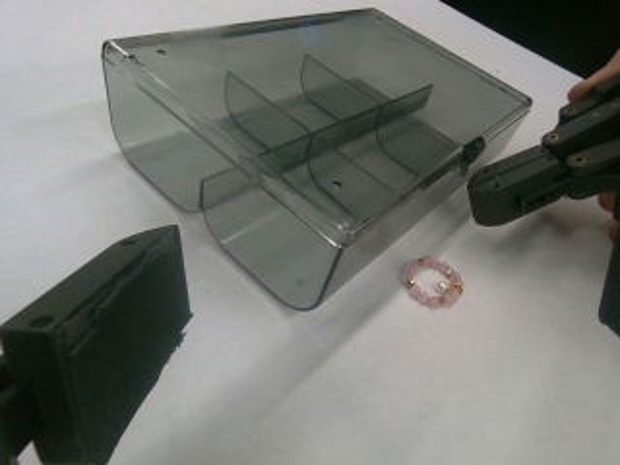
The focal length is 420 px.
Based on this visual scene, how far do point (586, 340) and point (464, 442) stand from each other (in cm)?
8.7

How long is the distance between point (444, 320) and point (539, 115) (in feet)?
0.878

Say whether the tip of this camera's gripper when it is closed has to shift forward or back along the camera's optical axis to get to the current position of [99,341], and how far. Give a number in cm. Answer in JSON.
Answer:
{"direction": "back", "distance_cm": 4.7}

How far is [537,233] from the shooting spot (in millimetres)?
226

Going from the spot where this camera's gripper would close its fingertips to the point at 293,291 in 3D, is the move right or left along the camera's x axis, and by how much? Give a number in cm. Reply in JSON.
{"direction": "left", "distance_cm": 2.6}

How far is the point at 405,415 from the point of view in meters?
0.137

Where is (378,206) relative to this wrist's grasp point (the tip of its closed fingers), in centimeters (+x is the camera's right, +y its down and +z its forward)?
(0.3, -1.1, 2.9)

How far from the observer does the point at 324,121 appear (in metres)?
0.253

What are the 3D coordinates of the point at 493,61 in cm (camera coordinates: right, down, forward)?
(19.0, -17.8, 41.8)

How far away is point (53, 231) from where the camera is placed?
0.160 m

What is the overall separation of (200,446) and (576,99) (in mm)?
224

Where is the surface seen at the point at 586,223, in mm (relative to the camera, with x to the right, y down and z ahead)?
(171, -5, 245)

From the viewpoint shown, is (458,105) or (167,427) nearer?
(167,427)

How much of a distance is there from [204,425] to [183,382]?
0.048 feet

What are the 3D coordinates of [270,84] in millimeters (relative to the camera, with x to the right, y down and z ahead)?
(-22, -85, 245)

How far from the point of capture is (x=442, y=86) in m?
0.261

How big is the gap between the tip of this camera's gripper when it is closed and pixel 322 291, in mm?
38

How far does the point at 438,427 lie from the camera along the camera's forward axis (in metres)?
0.137

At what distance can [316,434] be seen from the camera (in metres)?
0.128

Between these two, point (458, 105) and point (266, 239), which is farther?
point (458, 105)

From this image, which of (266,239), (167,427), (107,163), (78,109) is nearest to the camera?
(167,427)

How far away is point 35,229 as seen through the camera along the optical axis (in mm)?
159

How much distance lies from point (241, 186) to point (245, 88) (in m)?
0.088

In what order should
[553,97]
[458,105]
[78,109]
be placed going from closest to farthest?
1. [78,109]
2. [458,105]
3. [553,97]

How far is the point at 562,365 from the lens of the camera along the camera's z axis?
0.541ft

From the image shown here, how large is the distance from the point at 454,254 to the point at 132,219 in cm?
14.3

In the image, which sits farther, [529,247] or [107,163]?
[529,247]
